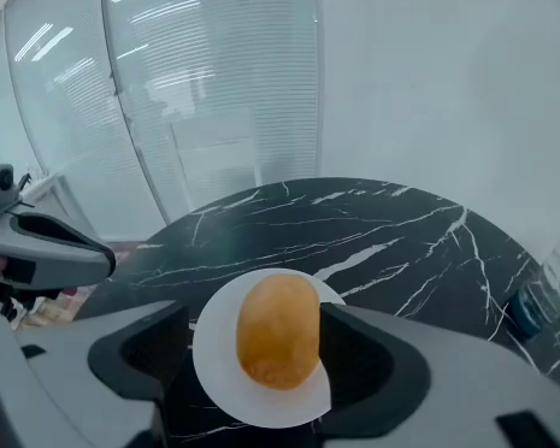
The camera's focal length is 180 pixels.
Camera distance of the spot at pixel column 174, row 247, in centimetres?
26 centimetres
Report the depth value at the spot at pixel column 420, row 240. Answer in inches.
10 inches
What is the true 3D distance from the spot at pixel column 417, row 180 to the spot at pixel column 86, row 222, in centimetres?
270 centimetres
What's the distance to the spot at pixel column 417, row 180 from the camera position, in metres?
1.11 metres
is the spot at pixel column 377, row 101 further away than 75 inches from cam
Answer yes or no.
No
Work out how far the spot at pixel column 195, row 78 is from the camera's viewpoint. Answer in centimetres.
69 centimetres
